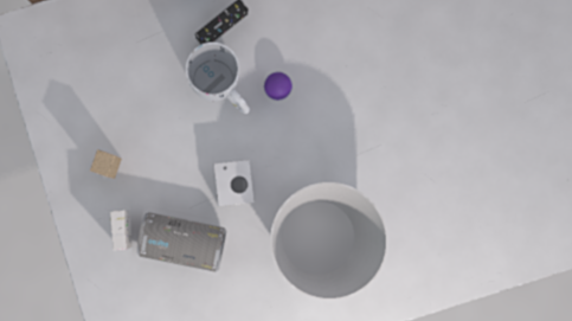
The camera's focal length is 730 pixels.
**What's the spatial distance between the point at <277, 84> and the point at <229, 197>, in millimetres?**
179 mm

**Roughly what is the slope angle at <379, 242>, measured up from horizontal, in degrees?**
80°

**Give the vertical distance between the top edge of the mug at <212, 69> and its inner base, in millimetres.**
93 mm

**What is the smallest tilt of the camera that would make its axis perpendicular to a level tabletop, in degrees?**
6°

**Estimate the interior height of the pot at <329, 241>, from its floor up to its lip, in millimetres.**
115 mm

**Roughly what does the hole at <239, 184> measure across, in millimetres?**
26 mm

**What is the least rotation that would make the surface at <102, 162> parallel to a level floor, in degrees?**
0°

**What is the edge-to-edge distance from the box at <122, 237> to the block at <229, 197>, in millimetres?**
134 mm

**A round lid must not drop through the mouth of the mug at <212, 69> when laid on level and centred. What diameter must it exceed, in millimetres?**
70 mm

